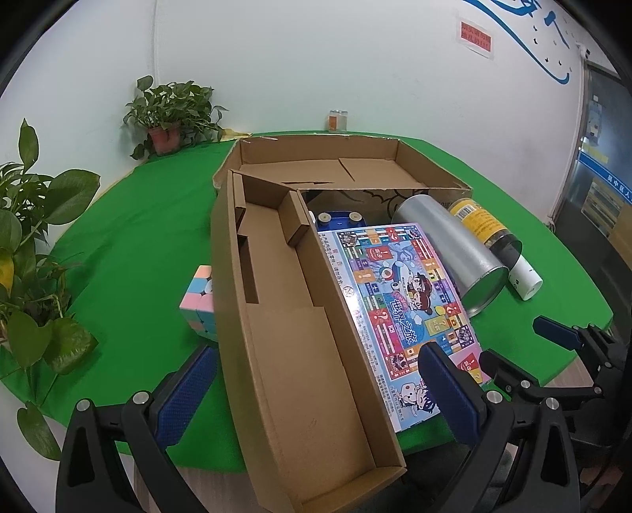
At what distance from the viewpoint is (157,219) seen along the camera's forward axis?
0.386 m

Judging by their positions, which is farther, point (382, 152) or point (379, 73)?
point (379, 73)

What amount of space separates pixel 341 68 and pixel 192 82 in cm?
67.5

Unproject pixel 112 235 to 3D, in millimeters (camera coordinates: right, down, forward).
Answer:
(-399, -71, 351)

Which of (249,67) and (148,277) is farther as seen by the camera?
(249,67)

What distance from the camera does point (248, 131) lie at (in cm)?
101.3

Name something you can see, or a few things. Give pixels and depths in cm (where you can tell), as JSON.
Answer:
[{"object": "pastel cube", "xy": [199, 300]}, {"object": "yellow-labelled jar", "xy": [478, 221], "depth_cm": 27.8}, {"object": "silver can", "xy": [446, 240], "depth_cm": 24.8}, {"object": "white bottle", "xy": [525, 276], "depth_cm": 25.1}, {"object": "colourful board-game box", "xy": [395, 284]}, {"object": "small glass jar", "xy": [337, 120]}]

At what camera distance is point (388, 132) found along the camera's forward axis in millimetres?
1101

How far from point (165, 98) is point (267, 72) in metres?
0.473

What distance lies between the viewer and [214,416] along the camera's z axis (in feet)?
0.589

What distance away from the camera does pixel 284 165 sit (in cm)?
58.0

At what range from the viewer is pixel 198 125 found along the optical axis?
0.855 meters

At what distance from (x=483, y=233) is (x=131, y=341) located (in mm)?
449

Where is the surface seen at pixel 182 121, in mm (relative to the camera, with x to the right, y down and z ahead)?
(-571, -641, 781)

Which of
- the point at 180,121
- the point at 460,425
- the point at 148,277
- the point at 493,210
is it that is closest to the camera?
the point at 460,425

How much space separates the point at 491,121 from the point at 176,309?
1822 mm

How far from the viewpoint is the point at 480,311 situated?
0.816ft

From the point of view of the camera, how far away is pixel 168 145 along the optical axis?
2.668ft
